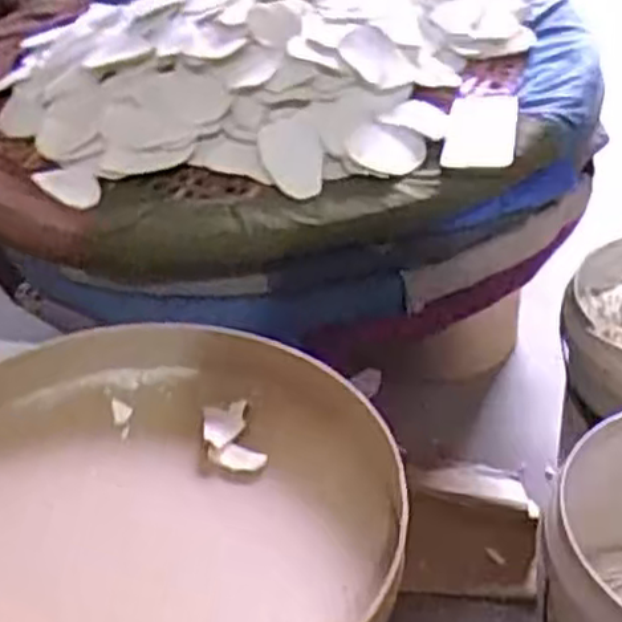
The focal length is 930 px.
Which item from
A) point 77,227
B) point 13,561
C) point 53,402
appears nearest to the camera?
point 13,561

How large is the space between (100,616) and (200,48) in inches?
26.83

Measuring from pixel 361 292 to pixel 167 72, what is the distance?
0.328 m

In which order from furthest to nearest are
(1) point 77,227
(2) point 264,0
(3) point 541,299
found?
(3) point 541,299
(2) point 264,0
(1) point 77,227

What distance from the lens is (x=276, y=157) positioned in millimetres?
963

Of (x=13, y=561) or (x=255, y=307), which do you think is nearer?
(x=13, y=561)

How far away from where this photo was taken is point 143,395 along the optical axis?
635 mm

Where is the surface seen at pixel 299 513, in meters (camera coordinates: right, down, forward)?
(-0.007, 0.120, 0.562)

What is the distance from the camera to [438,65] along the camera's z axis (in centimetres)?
105.7

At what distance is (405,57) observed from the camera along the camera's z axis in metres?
1.044

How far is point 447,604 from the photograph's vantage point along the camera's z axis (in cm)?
110.5

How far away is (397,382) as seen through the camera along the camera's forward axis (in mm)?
1359

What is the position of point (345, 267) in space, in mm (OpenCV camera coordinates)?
(36, -46, 970)

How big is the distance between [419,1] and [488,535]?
65.1 cm

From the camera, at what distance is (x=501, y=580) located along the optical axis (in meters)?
1.118

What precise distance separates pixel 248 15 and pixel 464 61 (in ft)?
0.841

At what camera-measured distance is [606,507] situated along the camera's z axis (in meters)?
0.945

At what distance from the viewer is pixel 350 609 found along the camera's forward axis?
505 mm

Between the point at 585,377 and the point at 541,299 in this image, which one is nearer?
the point at 585,377

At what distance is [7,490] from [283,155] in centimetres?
50.2

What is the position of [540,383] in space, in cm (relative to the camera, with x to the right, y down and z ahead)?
(39.6, 12.5, 160.8)

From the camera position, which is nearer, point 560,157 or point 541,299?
point 560,157

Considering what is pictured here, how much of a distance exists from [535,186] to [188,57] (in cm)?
40.2
